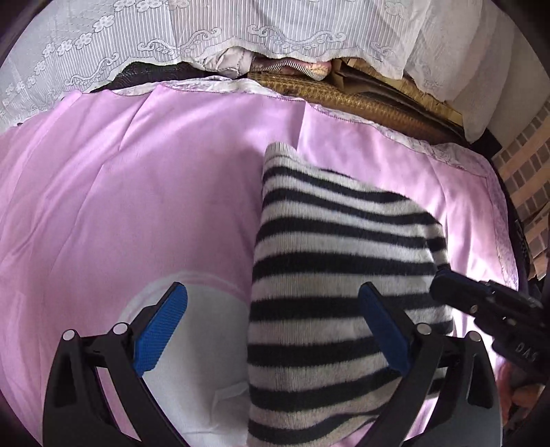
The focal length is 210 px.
**Question:** The pink bedsheet seen at (138, 206) and the point seen at (361, 103): distance? Round it. Answer in a sentence.
**Answer:** The actual distance between the pink bedsheet seen at (138, 206) and the point seen at (361, 103) is close to 45 cm.

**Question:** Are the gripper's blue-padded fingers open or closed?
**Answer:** Open

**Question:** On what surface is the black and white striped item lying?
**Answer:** It is lying on a pink cloth with a pale area in it.

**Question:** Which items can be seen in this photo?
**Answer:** A striped fuzzy textile item, a pink cloth, white lace fabric, some bunched fabrics and parts of a gripper with blue pads are visible.

**Question:** Is the point seen at (361, 103) or the pink bedsheet seen at (138, 206) the nearer one? Answer in a sentence.
**Answer:** In the comparison between the point seen at (361, 103) and the pink bedsheet seen at (138, 206), the closer to the camera is the pink bedsheet.

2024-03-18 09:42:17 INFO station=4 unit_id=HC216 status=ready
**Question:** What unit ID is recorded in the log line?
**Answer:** The recorded unit ID is HC216.

